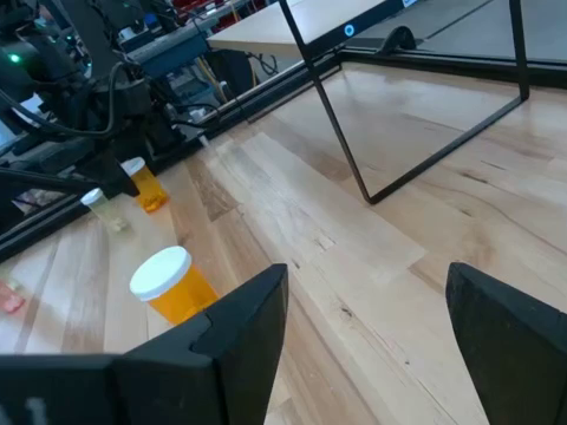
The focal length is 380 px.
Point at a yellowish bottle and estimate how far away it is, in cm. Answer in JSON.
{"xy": [152, 196], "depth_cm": 53.1}
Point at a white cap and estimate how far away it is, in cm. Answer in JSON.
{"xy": [162, 270], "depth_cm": 26.7}
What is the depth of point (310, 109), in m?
0.62
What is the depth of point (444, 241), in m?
0.28
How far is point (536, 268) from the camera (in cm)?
23.2
